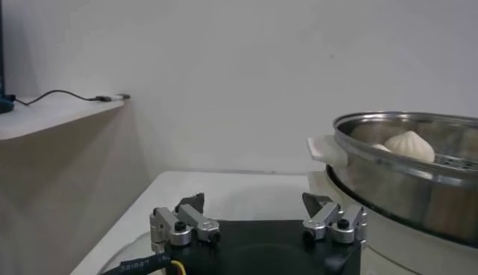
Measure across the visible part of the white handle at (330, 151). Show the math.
Physical size ≈ 4.4 cm
Edges: (310, 151), (344, 151)
Apparent size = 344 - 310 = 34 px
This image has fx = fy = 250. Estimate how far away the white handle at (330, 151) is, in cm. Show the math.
Depth = focal length * physical size / apparent size = 250 * 4.4 / 34 = 32.4 cm
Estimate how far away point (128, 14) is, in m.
0.623
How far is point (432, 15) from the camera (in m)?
0.552
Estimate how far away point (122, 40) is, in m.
0.646
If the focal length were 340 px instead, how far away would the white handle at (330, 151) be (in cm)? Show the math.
Depth = focal length * physical size / apparent size = 340 * 4.4 / 34 = 44.0 cm
